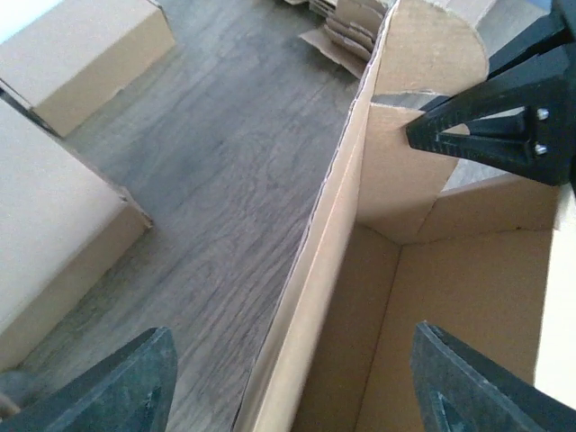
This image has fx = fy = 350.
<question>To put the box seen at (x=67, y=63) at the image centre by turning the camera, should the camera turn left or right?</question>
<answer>Left</answer>
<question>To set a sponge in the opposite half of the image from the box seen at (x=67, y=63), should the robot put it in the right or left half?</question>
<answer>Right</answer>
